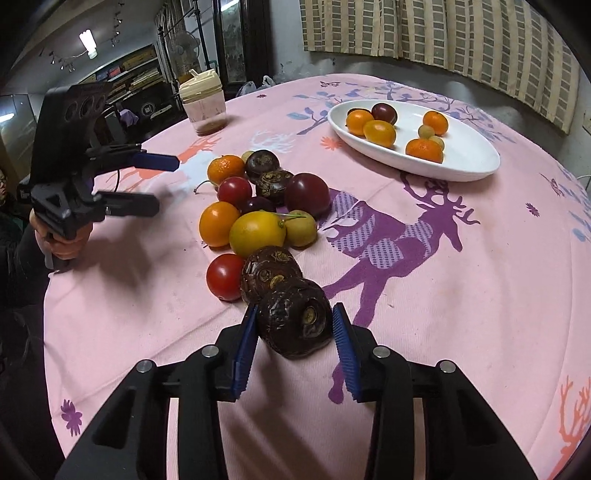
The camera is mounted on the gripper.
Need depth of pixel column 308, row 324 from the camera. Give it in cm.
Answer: 10.8
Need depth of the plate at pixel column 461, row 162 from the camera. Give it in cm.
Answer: 22.9
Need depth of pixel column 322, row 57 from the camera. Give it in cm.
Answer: 100.1
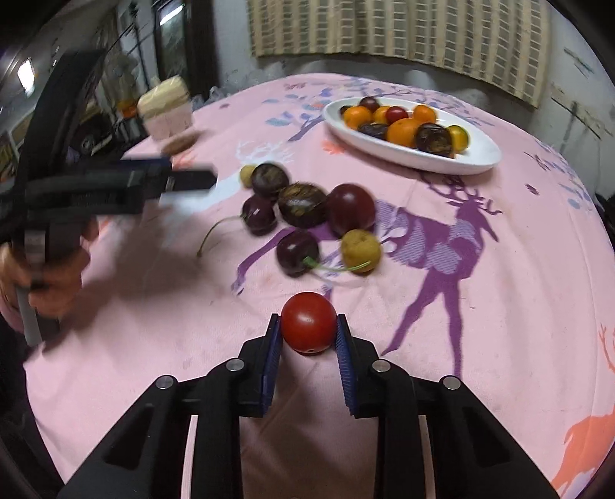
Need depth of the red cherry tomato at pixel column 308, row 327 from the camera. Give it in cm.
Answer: 10.7
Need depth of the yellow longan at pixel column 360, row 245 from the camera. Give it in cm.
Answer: 14.0
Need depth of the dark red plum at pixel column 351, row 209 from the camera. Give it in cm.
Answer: 15.4
